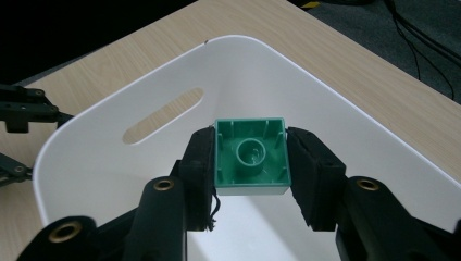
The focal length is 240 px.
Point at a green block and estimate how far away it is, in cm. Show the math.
Location: (251, 165)
Edges: (252, 119), (252, 194)
Size in the image = 194 - 119 = 75 px
True size ≈ 3.1 cm
Depth = focal length * true size / size in the image = 240 * 3.1 / 75 = 9.9 cm
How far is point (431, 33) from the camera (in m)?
1.32
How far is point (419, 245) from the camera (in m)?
0.05
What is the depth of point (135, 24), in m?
0.57
